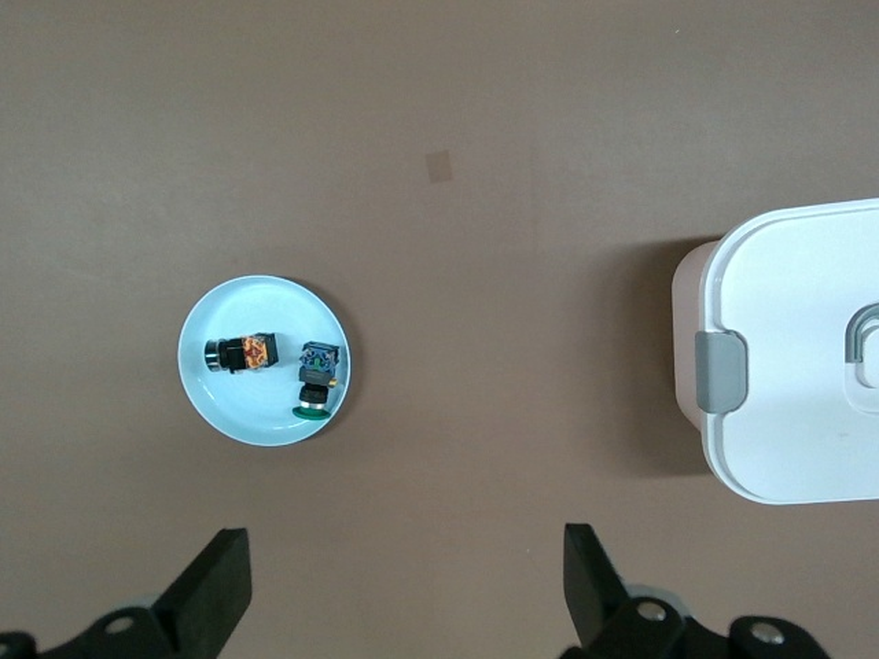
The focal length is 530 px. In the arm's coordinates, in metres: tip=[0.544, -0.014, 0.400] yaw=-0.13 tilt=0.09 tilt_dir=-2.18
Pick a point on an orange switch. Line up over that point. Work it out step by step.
Orange switch: at (239, 352)
Going straight down, the gripper lands at: (450, 328)
Offset right in the image: about -0.216 m
Offset up in the image: about -0.016 m
Image right, in the arm's axes = (cos(yaw), sin(yaw)) = (cos(-0.13), sin(-0.13)) = (0.992, -0.130)
Image up, in the arm's axes = (-sin(yaw), cos(yaw)) = (0.130, 0.992)
Move = offset right * image right + offset up * image up = -0.216 * (0.992, -0.130) + (-0.016) * (0.130, 0.992) = (-0.216, 0.012) m
New position = tip + move = (0.544, -0.014) + (-0.216, 0.012) = (0.328, -0.002) m
Length of the move = sqrt((-0.216)^2 + 0.012^2) = 0.216 m
Lined up before moving (within 0.02 m)? 0.216 >= 0.02, so no
